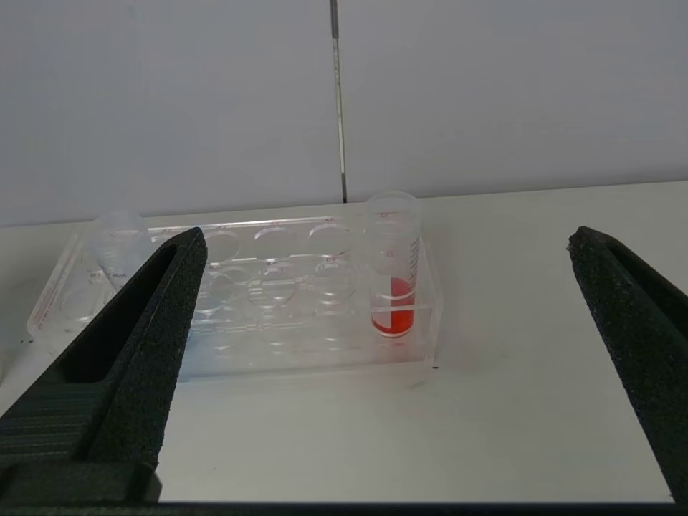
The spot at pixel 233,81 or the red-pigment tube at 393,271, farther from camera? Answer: the spot at pixel 233,81
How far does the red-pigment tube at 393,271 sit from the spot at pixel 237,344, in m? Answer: 0.133 m
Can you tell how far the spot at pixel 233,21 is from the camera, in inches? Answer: 12.8 in
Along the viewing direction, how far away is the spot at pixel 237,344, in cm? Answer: 33.3 cm
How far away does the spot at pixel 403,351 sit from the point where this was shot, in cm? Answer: 33.6 cm
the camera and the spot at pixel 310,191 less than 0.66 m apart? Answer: yes
